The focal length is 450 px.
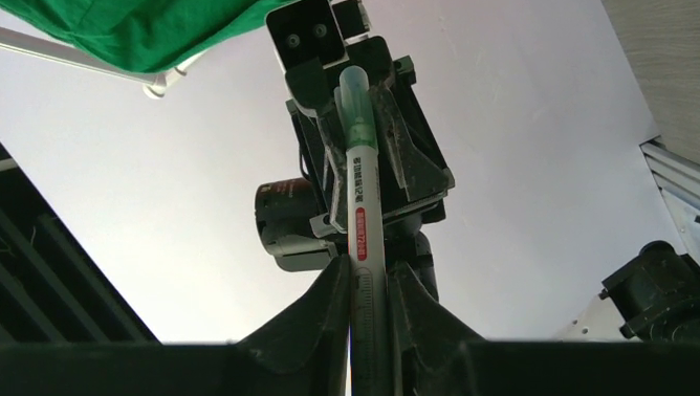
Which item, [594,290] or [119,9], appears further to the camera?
[594,290]

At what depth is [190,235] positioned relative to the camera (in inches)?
30.99

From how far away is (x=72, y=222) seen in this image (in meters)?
0.818

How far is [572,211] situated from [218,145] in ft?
1.859

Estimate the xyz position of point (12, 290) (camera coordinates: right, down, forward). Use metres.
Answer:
(-1.114, 0.308, 1.544)

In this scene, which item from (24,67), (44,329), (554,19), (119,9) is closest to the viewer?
(119,9)

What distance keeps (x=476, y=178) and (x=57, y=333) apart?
1.569 meters

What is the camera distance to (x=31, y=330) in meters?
1.531

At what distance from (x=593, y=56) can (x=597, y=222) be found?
0.251 m

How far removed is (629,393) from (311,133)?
22.9 centimetres

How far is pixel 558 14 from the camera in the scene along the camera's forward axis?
0.610 metres

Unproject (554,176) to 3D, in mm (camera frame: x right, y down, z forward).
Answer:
(314, -33, 676)

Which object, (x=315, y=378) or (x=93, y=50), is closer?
(x=315, y=378)

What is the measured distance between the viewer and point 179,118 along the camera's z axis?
73.0cm

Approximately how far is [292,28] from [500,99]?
1.495 ft

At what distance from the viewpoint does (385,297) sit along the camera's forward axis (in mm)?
128

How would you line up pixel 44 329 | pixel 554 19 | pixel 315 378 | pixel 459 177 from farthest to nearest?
1. pixel 44 329
2. pixel 459 177
3. pixel 554 19
4. pixel 315 378

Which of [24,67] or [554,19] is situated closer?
[554,19]

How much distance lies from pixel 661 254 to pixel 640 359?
44.4 cm

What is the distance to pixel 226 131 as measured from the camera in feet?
2.380

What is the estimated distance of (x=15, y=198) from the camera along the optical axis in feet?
5.550

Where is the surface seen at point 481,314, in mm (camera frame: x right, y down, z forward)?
(227, 202, 762)

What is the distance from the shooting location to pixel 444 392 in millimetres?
43
